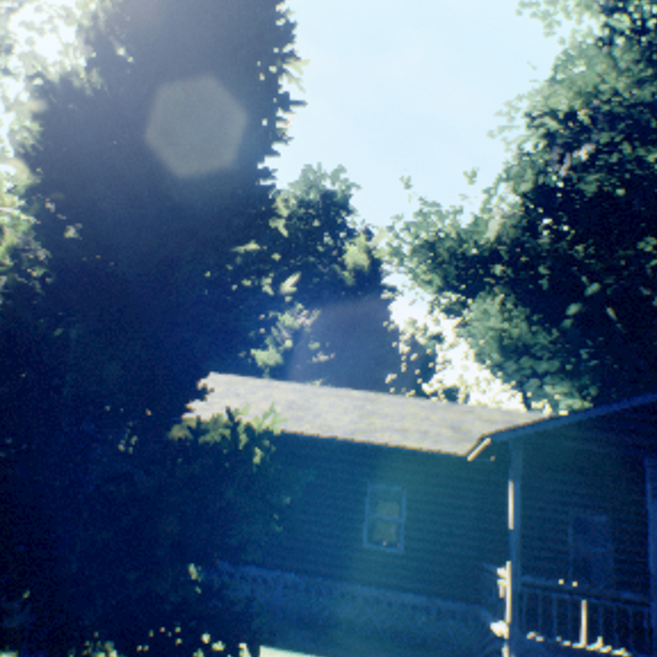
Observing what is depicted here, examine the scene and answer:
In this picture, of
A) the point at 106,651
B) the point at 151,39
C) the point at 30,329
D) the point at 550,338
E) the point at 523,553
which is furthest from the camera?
the point at 550,338

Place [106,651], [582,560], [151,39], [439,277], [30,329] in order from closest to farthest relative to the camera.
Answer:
[30,329] → [151,39] → [106,651] → [582,560] → [439,277]

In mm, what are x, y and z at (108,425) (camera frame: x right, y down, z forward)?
(-2888, 1195, 9481)

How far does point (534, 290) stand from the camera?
30367mm

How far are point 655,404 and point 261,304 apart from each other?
904cm

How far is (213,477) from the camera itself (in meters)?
8.84

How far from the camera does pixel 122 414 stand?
965cm

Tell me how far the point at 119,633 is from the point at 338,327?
5289 cm

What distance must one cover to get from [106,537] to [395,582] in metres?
13.0

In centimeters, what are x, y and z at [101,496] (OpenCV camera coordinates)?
(-265, 187, 854)

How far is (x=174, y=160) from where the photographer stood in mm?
9560

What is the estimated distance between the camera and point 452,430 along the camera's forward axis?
21.5 meters

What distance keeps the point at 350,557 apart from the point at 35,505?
12.9m

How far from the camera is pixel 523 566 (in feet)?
64.2

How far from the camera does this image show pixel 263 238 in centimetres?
6770

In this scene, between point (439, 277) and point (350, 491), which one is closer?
point (350, 491)

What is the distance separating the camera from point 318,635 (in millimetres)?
18085

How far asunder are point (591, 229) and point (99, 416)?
24.7 metres

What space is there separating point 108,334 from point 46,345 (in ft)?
2.83

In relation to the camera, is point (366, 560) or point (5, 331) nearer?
point (5, 331)

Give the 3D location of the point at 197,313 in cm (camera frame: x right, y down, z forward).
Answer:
(-157, -22, 848)

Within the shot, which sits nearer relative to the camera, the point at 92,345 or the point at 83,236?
the point at 92,345

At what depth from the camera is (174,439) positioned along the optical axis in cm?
1105
